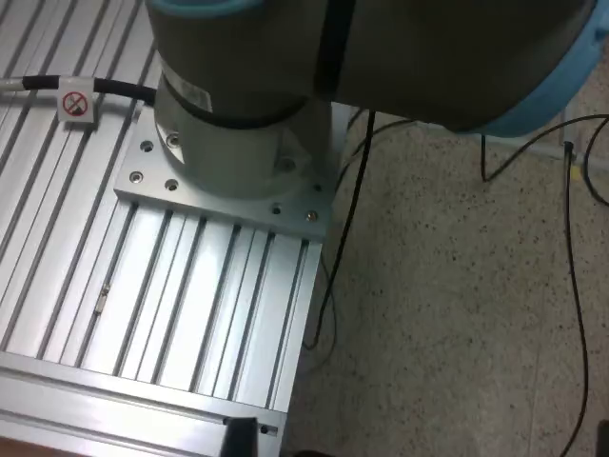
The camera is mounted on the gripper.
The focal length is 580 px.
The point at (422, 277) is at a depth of 1.34 m.
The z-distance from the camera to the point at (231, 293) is 0.48 m.
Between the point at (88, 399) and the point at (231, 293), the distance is 0.13 m.
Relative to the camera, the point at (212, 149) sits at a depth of 0.44 m.
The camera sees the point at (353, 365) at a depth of 1.26 m.
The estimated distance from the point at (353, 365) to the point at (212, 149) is 0.91 m.
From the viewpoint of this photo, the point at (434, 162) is 1.44 m away.
